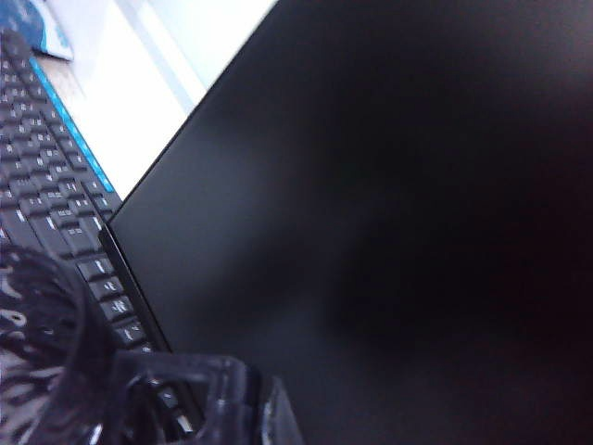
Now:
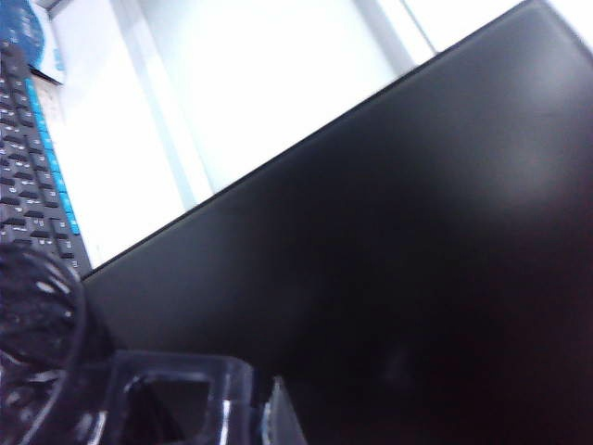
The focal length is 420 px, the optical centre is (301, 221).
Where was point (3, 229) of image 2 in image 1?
[39, 197]
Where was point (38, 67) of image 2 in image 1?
[44, 49]
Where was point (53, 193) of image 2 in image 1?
[79, 158]
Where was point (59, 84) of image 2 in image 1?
[70, 61]
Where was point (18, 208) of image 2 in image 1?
[49, 176]
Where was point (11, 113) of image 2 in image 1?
[22, 93]
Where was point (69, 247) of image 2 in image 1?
[105, 205]
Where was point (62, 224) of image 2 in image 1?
[94, 185]
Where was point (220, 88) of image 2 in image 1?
[210, 15]
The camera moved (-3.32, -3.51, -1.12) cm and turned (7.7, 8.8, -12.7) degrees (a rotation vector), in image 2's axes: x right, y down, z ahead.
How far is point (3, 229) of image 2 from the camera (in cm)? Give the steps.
In image 1: (39, 197)
Lens distortion: small
With the camera's turn undone = (39, 197) rotated by (-7.7, -8.8, 12.7) degrees = (-50, 183)
Disparity in x = -50 - 3 = -53 px
Pixels from centre = -50 - 301 = -351 px
Depth = (focal length * move right - pixels from centre * move ahead) / disparity = (420 * (-3.32) - (-351) * (-1.12)) / (-53) = (-1394.4 - 393.12) / (-53) = -1787.52 / (-53) = 33.7 cm
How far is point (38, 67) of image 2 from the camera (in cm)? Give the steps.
In image 1: (44, 49)
Lens distortion: small
With the camera's turn undone = (44, 49) rotated by (-7.7, -8.8, 12.7) degrees = (7, 37)
Disparity in x = 7 - 38 = -31 px
Pixels from centre = 7 - 301 = -294 px
Depth = (focal length * move right - pixels from centre * move ahead) / disparity = (420 * (-3.32) - (-294) * (-1.12)) / (-31) = (-1394.4 - 329.28) / (-31) = -1723.68 / (-31) = 55.6 cm
